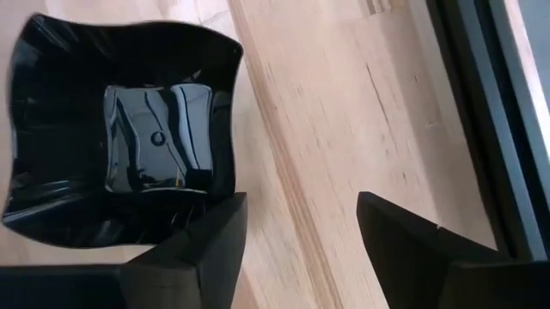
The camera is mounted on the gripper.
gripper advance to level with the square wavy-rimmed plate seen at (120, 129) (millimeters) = 37
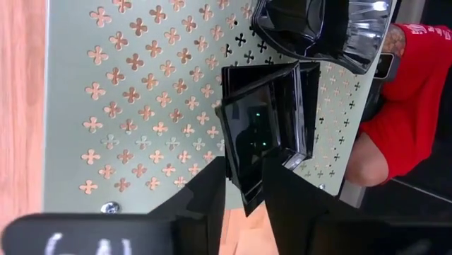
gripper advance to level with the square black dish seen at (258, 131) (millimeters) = 30
